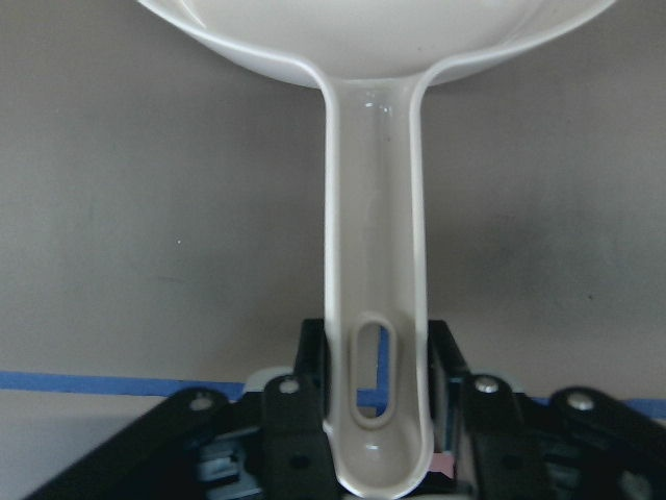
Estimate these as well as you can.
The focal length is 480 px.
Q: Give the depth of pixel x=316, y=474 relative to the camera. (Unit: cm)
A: roughly 8.2 cm
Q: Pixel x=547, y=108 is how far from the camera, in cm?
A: roughly 23.6 cm
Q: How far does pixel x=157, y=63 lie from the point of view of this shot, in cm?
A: roughly 24.7 cm
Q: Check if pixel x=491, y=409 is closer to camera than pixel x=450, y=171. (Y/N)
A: Y
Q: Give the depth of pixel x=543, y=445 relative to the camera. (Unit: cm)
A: roughly 10.5 cm
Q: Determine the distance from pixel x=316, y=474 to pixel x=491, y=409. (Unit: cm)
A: roughly 4.0 cm
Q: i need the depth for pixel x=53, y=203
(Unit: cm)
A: roughly 25.1 cm
